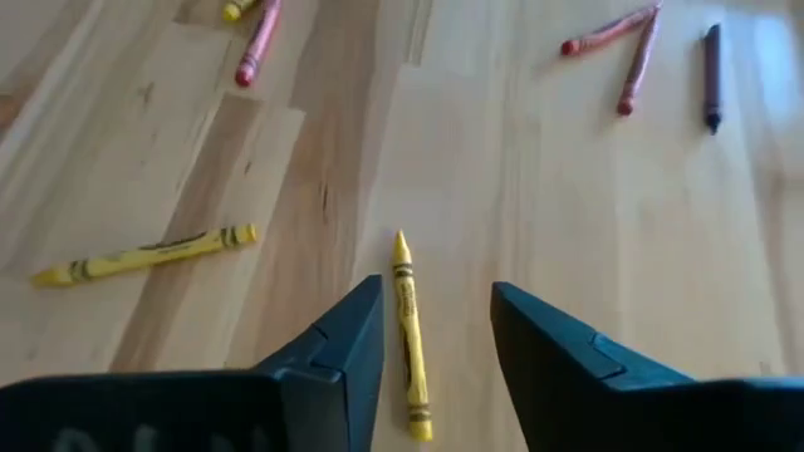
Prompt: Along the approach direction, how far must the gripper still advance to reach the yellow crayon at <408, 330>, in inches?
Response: Approximately 2.3in.

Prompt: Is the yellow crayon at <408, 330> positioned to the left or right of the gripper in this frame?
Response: Looks like left.

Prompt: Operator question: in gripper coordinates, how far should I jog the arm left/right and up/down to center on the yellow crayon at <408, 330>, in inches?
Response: You'd move 0.4in to the left and 2.0in down.

